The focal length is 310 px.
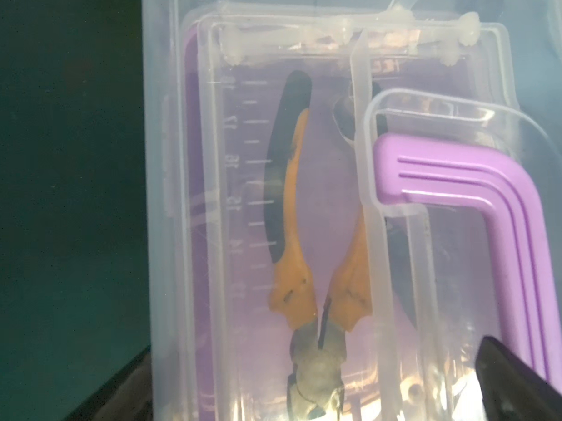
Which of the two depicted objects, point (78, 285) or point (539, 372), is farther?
point (78, 285)

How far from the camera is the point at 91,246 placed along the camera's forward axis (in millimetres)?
200

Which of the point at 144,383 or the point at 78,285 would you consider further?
the point at 78,285

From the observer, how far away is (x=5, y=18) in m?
0.202

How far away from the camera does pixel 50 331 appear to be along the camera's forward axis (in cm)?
19.9

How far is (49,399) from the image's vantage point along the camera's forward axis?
0.651 feet

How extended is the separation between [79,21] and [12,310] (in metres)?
0.164

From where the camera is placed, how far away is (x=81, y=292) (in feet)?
0.656

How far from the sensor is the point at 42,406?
19.8cm

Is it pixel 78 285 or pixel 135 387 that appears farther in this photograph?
pixel 78 285

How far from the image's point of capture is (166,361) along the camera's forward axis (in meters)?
0.101

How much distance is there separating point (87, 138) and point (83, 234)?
2.13 inches

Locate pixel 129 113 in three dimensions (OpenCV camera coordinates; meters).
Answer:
(-0.092, -0.057, 0.203)

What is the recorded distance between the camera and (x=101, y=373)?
199 mm

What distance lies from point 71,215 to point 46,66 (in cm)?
8.7

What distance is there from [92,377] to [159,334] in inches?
4.84

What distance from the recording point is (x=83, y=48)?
203 millimetres

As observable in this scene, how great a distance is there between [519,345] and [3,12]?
0.310 metres

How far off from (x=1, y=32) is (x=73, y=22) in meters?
0.039

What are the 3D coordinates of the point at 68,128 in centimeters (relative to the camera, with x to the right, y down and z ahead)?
(-12.5, -4.7, 20.2)

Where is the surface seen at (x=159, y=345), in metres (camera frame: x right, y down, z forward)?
(-0.035, 0.037, 0.101)
